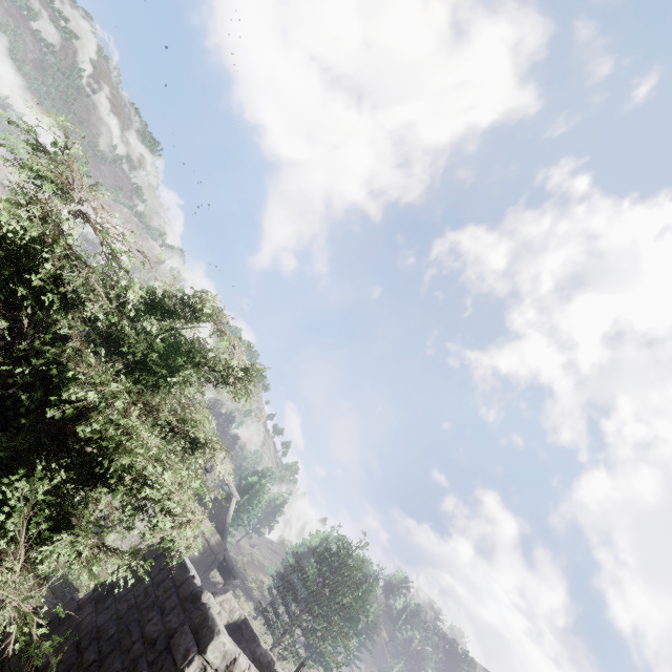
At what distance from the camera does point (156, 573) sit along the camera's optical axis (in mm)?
8359

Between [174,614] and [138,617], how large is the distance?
1.07m

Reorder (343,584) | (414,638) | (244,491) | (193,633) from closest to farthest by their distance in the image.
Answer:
(193,633) → (343,584) → (244,491) → (414,638)

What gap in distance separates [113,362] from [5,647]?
333 inches

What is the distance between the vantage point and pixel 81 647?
7.33 meters

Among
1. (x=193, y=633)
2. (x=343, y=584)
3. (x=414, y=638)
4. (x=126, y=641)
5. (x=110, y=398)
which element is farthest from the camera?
(x=414, y=638)

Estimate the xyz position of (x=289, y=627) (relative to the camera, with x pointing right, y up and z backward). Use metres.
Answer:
(-2.78, -17.33, -19.98)

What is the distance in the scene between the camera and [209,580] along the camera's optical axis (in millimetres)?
31453

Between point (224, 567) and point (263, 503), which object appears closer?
point (224, 567)

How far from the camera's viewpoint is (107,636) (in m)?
7.29

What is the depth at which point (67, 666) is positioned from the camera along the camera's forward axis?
23.1 ft

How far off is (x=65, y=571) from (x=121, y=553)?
14698 millimetres

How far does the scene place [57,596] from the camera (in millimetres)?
12398

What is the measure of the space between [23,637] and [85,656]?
5.85 m

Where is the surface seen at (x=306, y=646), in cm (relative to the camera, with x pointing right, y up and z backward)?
(-239, -2479, -2684)

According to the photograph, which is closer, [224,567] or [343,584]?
[343,584]

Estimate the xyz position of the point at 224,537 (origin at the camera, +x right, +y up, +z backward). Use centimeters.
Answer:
(-795, -1430, -2389)

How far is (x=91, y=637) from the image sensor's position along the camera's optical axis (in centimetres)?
744

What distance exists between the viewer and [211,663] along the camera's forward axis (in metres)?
6.23

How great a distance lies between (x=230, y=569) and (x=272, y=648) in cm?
529

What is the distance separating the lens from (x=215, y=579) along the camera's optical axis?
32156 mm

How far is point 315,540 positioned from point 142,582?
3457 centimetres
